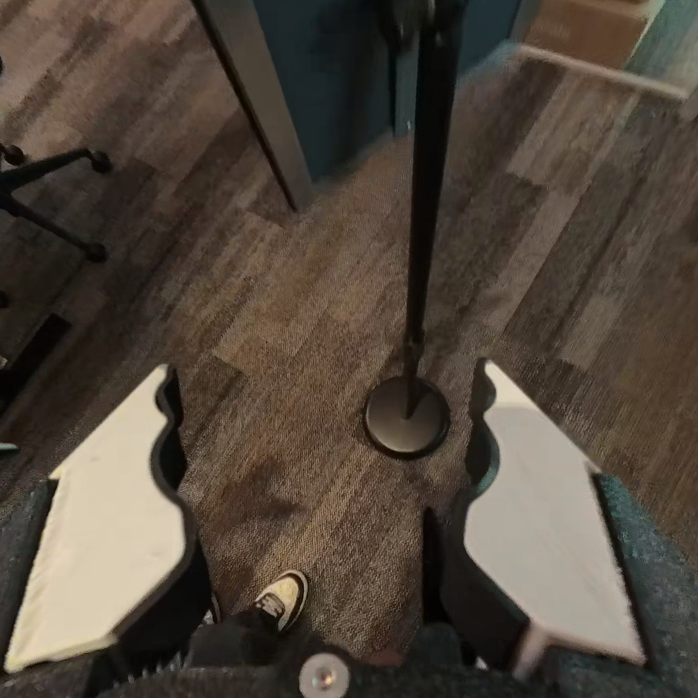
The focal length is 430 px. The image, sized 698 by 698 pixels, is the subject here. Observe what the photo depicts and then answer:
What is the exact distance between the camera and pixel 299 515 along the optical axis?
1156 millimetres

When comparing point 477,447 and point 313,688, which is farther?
point 477,447

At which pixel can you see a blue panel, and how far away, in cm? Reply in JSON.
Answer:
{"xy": [316, 0], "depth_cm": 25.3}

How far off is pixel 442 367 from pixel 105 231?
129.1 cm

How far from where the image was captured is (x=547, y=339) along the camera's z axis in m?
1.284

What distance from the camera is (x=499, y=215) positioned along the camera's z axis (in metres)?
1.456

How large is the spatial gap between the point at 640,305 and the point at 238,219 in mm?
1286

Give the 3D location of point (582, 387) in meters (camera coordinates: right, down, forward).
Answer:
(0.642, 0.116, 1.221)

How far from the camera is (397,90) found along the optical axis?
357mm

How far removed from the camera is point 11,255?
63.11 inches

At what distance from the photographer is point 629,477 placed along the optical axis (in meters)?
1.120

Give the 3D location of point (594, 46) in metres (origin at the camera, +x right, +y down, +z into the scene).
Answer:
(0.783, -0.951, 1.568)

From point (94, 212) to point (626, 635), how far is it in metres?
1.934

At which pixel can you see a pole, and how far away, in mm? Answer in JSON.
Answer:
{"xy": [428, 156], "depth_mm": 355}

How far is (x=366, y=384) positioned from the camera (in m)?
1.286

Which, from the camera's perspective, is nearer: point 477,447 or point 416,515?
point 477,447

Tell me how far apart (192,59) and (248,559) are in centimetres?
191.5

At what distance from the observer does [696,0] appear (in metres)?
1.690

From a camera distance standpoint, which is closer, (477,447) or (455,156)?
(477,447)
